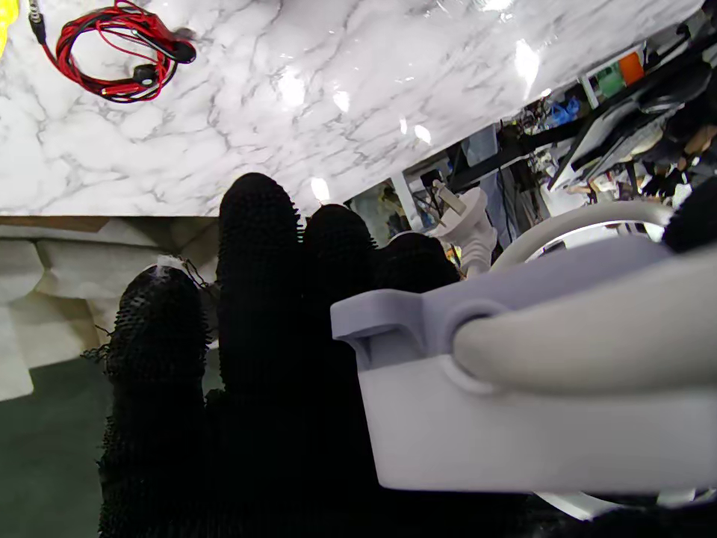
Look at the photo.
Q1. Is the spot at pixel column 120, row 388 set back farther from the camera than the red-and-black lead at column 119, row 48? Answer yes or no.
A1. no

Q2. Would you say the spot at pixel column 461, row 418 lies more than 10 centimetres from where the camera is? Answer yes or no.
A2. no

